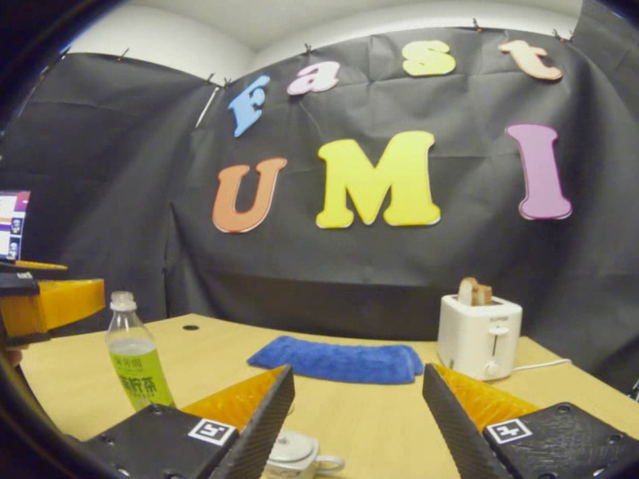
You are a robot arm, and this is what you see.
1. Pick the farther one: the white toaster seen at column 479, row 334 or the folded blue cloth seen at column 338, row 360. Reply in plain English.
As for the white toaster seen at column 479, row 334 and the folded blue cloth seen at column 338, row 360, the farther away is the folded blue cloth.
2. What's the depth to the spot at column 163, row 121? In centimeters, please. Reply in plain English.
The z-distance from the camera to the spot at column 163, row 121 is 113.0cm.
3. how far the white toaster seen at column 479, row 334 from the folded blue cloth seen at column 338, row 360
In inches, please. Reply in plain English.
The white toaster seen at column 479, row 334 and the folded blue cloth seen at column 338, row 360 are 11.7in apart.
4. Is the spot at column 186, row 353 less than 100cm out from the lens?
Yes
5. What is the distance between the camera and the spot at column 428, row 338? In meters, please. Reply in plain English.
The spot at column 428, row 338 has a depth from the camera of 0.603m.
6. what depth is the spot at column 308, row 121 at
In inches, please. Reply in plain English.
The distance from the camera to the spot at column 308, row 121 is 35.5in.
